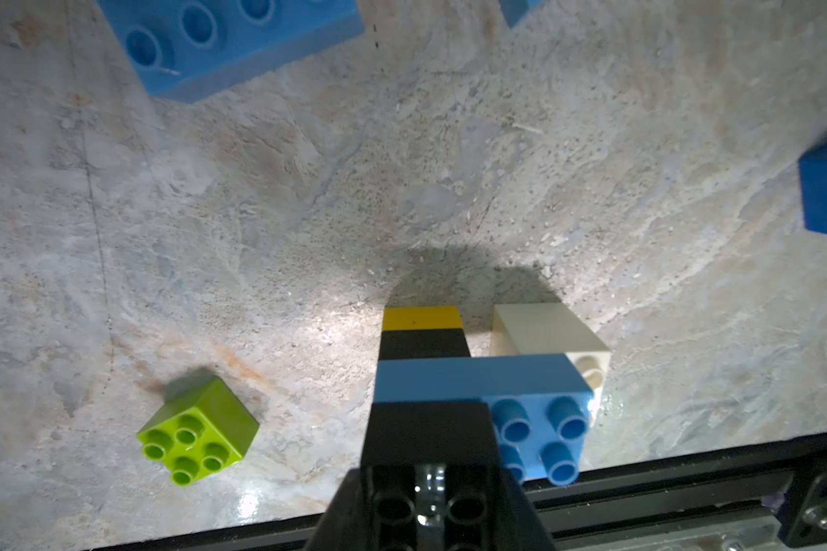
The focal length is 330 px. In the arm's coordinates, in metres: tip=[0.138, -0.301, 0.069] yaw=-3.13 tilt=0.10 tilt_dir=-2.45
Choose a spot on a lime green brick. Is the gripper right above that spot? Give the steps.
Lime green brick: at (201, 431)
Where the gripper would land: (427, 482)
Offset right in the picture ≈ -0.091 m
Offset up in the picture ≈ -0.017 m, ignoring height (the point only appears above the landing spot because of the viewpoint)
Picture right, in the arm's axes = (cos(yaw), sin(yaw)) = (cos(-3.13), sin(-3.13)) = (-1.000, -0.012)
Picture up, in the arm's axes = (-sin(yaw), cos(yaw)) = (0.012, -1.000)
Move = offset right × picture right + offset up × picture up = -0.091 × (-1.000, -0.012) + (-0.017) × (0.012, -1.000) = (0.091, 0.018) m
New position = tip + move = (0.138, -0.301) + (0.091, 0.018) = (0.229, -0.283) m
Distance to move = √(0.091² + 0.018²) = 0.093 m
Lined up (within 0.02 m)? 0.093 ≥ 0.02, so no
